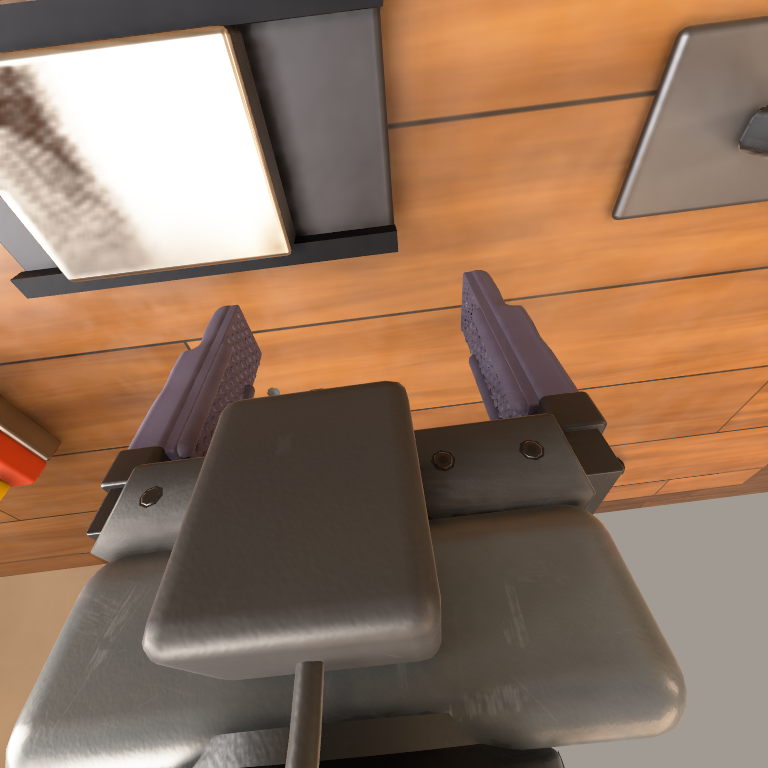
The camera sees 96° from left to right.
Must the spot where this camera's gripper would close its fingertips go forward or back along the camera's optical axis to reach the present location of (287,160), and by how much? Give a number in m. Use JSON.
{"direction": "forward", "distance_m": 0.020}

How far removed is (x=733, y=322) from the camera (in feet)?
1.01

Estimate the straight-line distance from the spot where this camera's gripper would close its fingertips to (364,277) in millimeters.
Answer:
103

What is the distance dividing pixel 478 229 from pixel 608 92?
9.0cm

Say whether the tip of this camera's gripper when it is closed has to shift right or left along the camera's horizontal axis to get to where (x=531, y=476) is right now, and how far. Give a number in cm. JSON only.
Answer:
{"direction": "right", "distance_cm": 4.1}

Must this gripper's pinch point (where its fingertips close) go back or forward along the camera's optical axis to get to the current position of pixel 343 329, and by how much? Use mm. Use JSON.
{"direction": "forward", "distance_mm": 123}

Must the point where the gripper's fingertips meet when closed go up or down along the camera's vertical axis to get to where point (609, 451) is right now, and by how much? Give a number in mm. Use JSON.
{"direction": "down", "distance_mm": 46}

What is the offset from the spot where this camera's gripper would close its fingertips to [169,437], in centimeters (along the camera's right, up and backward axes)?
(-4.7, -4.6, 5.8)

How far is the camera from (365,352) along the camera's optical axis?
0.972 ft

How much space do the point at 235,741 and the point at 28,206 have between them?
221 millimetres

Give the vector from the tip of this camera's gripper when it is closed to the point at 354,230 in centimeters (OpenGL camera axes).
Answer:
(-0.4, 5.8, -4.5)

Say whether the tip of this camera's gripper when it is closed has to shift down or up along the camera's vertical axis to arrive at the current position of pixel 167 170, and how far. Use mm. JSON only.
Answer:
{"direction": "up", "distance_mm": 63}

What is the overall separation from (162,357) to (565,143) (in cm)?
31.9

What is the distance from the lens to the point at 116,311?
0.25 meters

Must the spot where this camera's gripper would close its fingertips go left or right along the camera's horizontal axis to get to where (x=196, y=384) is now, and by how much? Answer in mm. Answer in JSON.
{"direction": "left", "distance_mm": 48}

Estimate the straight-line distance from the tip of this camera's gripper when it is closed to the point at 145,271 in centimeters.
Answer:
12.0

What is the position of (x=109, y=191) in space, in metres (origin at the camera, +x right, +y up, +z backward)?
(-0.123, 0.086, -0.155)

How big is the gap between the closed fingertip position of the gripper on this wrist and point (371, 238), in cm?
6.7

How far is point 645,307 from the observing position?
289 millimetres

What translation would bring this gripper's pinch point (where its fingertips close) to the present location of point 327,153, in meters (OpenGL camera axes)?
(-0.016, 0.085, -0.019)
